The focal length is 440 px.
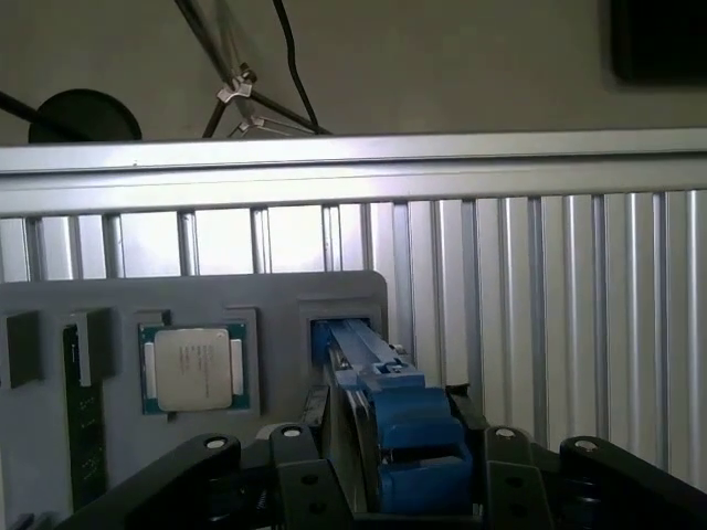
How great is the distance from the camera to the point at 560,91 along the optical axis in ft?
3.478

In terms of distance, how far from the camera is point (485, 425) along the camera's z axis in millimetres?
122

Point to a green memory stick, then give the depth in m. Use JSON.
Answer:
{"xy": [78, 442], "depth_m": 0.212}

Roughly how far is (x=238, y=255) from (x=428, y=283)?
0.354 feet

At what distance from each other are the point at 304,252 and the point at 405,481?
159 mm

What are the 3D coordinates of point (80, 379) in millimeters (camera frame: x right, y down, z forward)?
(-133, 53, 211)

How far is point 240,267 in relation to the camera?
24.1cm

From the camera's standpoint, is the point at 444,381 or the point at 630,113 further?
the point at 630,113

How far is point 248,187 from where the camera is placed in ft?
0.792

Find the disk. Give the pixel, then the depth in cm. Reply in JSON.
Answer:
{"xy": [365, 352], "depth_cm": 17.4}

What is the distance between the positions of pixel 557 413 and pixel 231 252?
21.3 cm

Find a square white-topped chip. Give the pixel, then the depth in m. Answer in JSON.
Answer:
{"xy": [192, 368], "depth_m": 0.221}

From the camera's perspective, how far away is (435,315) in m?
0.252

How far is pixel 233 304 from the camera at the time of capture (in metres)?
0.234

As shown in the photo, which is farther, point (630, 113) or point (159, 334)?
point (630, 113)

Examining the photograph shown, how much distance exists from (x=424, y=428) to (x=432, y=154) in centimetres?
18.0

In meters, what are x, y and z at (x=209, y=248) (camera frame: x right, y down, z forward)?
(-0.079, -0.012, 0.240)

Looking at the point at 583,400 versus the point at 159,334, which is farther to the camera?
the point at 583,400

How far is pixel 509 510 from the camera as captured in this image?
0.080 m

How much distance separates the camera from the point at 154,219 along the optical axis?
23.7cm
